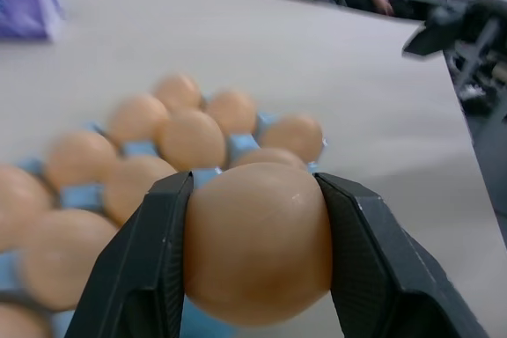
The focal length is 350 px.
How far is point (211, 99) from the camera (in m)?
0.253
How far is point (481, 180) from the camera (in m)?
0.276
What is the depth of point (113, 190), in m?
0.164
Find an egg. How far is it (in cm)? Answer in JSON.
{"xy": [257, 243], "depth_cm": 7.9}
